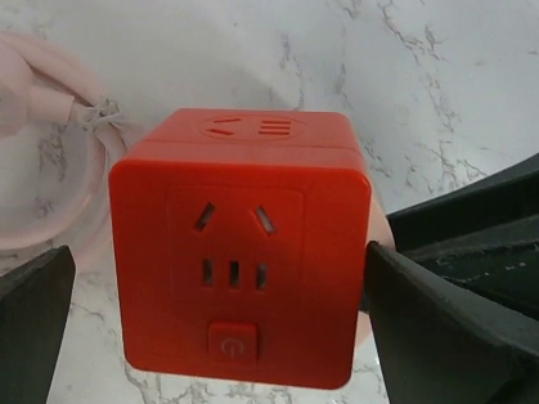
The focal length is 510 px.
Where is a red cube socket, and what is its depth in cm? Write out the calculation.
Position in the image: (242, 206)
Edge pixels: (115, 244), (363, 251)
Size in the image = sqrt((363 - 115)^2 + (251 - 244)^2) = 248 px
Actual size ≈ 5.7 cm
Distance from the camera = focal length * actual size / size in the image = 510 * 5.7 / 248 = 11.7 cm
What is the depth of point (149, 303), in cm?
12.3
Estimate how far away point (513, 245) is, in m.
0.15
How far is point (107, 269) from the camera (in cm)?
21.8
